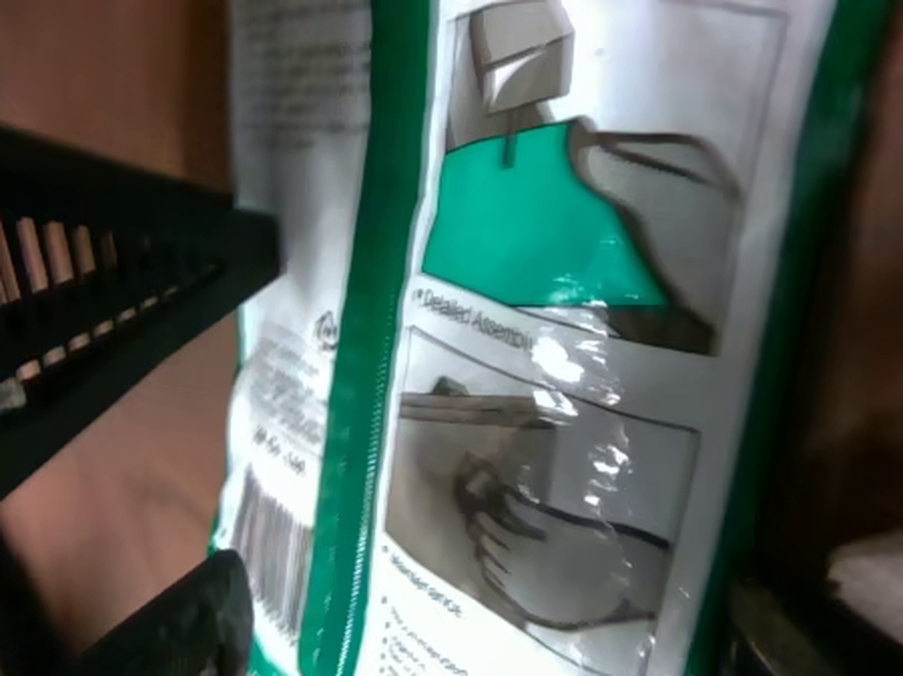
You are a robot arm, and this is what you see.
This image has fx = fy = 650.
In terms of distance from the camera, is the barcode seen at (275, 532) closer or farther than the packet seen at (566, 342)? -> Farther
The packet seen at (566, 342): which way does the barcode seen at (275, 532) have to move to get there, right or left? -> Right
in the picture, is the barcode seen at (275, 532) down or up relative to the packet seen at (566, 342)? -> Down
